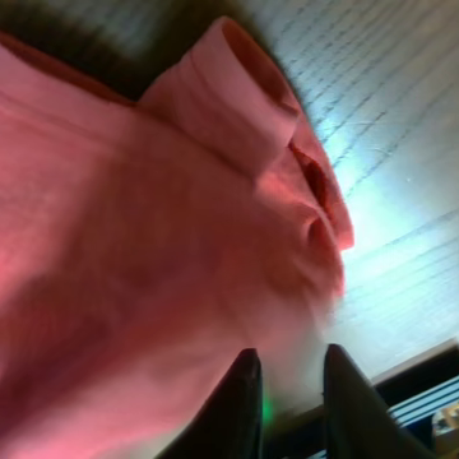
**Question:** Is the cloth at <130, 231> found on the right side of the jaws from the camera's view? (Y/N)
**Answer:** N

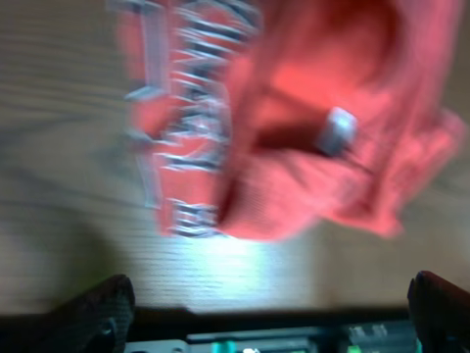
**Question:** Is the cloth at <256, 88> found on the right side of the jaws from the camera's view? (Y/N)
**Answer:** N

